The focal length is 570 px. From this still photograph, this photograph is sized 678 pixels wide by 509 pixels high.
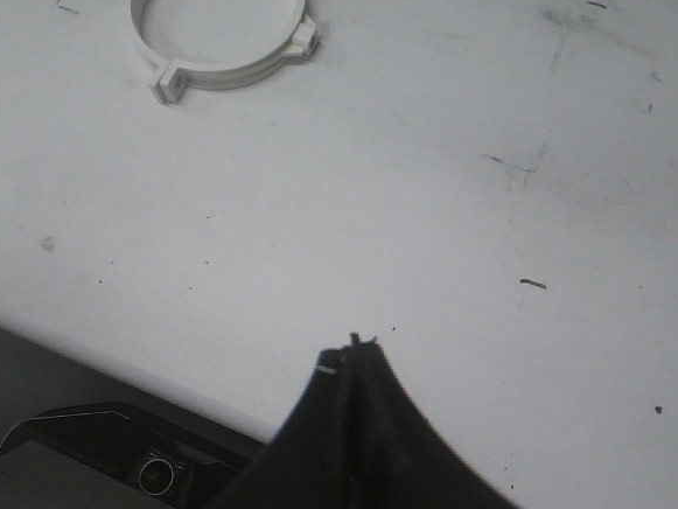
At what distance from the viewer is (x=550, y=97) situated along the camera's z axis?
0.38m

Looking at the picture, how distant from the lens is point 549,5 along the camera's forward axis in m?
0.40

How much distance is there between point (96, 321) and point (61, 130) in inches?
5.16

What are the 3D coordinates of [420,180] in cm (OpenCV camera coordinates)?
(5.2, -4.7, 36.3)

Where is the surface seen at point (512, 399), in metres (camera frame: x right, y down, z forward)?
(0.096, 0.080, 0.321)

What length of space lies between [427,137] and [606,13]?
16.3 centimetres

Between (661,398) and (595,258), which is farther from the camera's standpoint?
(595,258)

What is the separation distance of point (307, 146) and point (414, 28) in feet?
0.39

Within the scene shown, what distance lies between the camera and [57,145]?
36.9cm

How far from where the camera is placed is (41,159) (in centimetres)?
36.6

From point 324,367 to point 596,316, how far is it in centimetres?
27.7

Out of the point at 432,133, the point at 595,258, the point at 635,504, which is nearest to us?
the point at 635,504

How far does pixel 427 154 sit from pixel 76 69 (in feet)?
0.79

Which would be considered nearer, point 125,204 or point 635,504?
point 635,504

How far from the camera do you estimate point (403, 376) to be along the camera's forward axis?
0.33 meters

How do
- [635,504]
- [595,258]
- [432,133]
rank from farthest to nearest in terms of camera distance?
1. [432,133]
2. [595,258]
3. [635,504]

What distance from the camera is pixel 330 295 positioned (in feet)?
1.11

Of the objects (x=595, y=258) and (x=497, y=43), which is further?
(x=497, y=43)

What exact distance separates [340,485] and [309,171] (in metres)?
0.30

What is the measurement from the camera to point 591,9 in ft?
1.32

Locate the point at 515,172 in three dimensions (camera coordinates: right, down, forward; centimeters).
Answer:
(11.2, -5.2, 36.4)

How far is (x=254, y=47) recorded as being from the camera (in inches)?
15.47

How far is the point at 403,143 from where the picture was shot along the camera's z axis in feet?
1.22
